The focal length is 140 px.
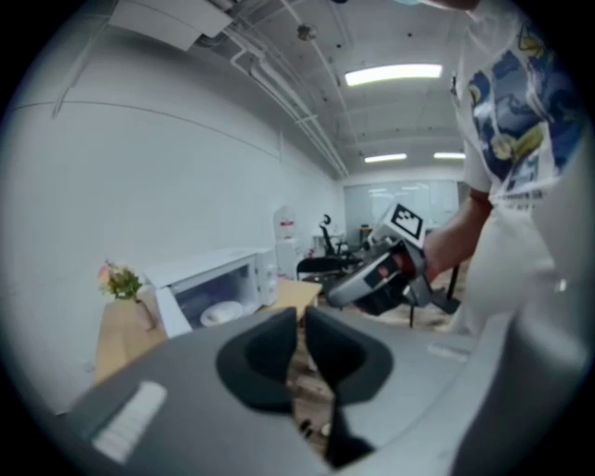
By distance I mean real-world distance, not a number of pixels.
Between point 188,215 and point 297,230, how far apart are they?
141.5cm

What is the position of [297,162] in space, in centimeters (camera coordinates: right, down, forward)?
(-3.6, -144.6, 252.3)

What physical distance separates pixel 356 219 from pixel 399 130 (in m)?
3.352

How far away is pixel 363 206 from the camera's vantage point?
4.986 meters

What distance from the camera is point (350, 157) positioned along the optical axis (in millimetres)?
4959

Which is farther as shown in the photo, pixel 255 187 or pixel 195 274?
pixel 255 187

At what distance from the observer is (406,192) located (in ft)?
13.715

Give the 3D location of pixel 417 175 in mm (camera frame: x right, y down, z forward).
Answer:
(4273, -2221, 3907)

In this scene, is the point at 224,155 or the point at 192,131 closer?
the point at 192,131

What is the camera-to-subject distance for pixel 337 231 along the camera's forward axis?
3.238 m

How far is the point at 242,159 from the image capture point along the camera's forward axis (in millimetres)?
1407

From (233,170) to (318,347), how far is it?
5.329ft

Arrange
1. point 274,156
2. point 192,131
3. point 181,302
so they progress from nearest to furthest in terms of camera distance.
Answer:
point 181,302
point 192,131
point 274,156

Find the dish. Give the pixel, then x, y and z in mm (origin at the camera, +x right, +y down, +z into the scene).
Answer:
(221,313), at (-269, 269, 418)

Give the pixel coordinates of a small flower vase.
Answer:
(121, 281)

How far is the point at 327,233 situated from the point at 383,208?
3.759 meters

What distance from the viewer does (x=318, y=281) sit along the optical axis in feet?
4.853

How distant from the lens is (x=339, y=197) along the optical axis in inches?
206.82

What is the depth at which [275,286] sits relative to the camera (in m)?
0.587
